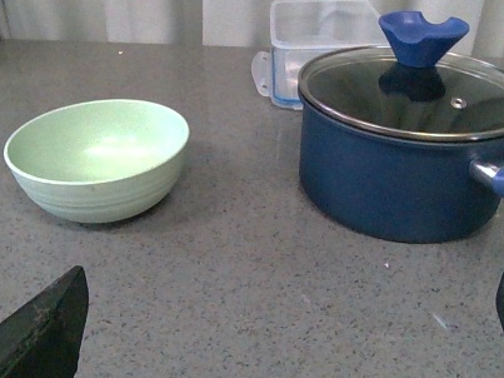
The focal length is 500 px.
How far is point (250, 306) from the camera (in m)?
0.302
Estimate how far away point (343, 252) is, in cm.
34.5
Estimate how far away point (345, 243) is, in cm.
35.3
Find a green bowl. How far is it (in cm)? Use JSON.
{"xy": [98, 162], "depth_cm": 42.5}
